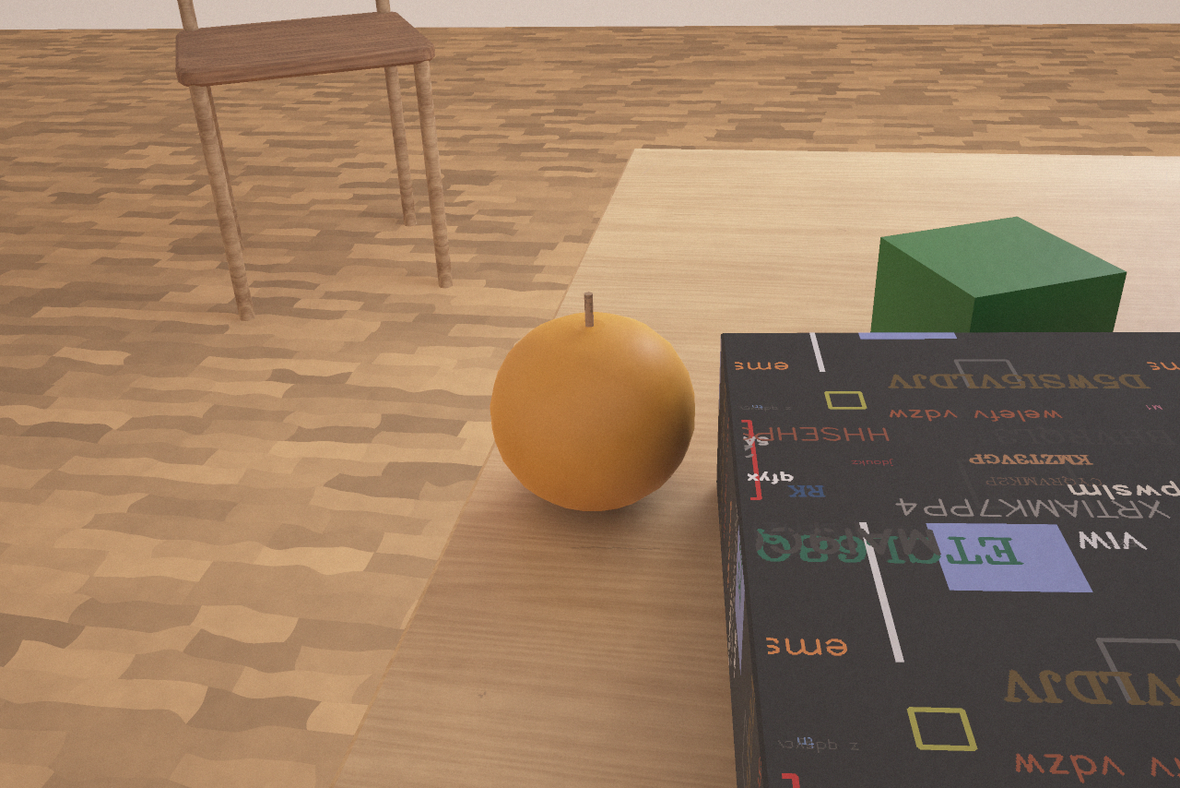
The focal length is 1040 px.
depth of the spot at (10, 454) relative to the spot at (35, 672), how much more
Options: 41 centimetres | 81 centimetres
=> 41 centimetres
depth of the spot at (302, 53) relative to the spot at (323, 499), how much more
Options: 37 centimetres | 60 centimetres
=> 37 centimetres
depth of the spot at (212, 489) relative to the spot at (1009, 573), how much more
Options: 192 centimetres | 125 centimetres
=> 125 centimetres
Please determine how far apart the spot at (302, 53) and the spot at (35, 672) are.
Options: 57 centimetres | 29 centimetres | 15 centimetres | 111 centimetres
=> 111 centimetres
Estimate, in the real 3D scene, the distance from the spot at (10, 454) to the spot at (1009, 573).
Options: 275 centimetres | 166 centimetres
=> 166 centimetres
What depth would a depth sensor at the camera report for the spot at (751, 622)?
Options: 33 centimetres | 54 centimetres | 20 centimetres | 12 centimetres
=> 20 centimetres
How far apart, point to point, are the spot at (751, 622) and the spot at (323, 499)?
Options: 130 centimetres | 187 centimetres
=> 130 centimetres
